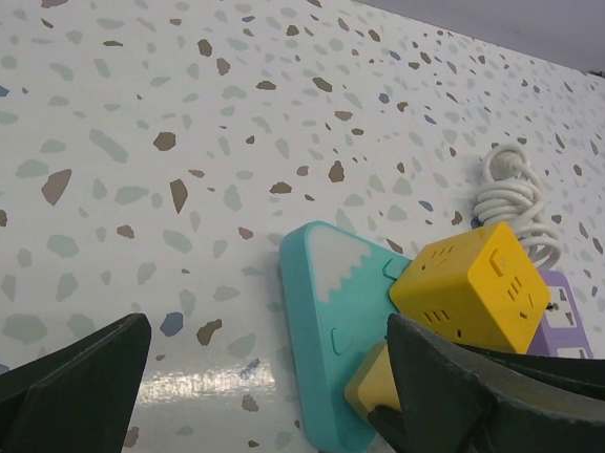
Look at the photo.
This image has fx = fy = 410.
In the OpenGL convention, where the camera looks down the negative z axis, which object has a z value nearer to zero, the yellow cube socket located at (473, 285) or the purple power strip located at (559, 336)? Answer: the yellow cube socket
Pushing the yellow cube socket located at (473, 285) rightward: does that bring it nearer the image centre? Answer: no
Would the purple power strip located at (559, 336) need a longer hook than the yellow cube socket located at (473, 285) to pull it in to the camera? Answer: yes
